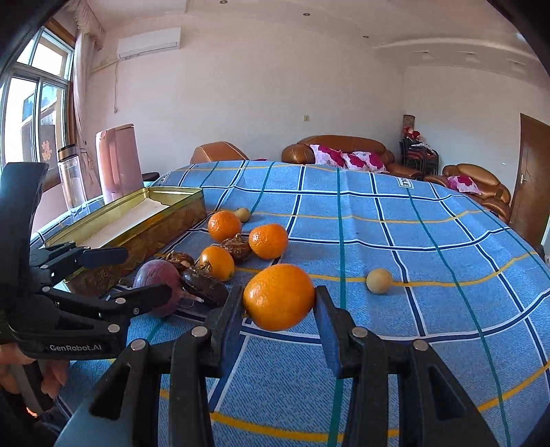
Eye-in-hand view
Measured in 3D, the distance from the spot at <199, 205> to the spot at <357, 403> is thirty-six centimetres.
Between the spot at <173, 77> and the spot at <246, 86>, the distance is ninety-four centimetres.
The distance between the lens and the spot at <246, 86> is two hundred sixteen centimetres.
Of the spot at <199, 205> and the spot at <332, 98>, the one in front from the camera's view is the spot at <199, 205>.
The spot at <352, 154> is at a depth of two hundred fifty-six centimetres.
